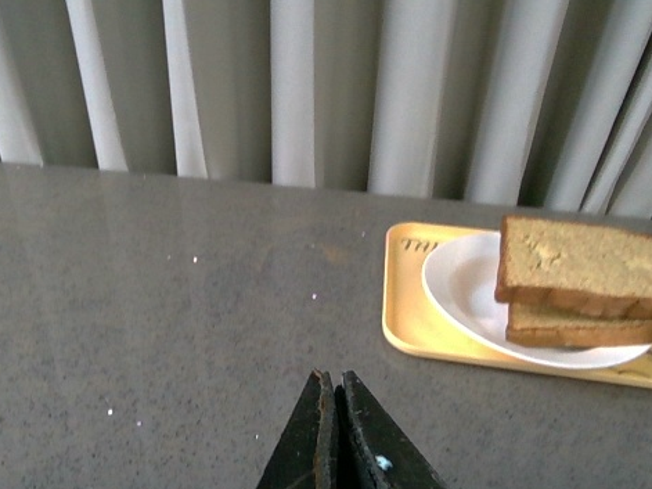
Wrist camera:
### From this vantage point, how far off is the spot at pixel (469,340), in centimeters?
~49.1 cm.

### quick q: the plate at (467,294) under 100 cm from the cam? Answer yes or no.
Yes.

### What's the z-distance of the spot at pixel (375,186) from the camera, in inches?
~29.8 in.

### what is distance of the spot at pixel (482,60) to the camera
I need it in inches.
~26.4 in.

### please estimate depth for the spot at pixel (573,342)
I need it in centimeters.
~45.6 cm.

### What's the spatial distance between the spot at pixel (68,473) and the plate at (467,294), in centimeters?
~36.9 cm.

